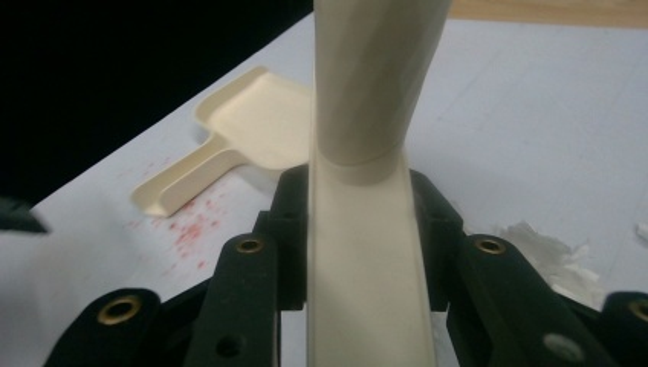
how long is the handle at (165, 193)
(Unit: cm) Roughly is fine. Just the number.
9

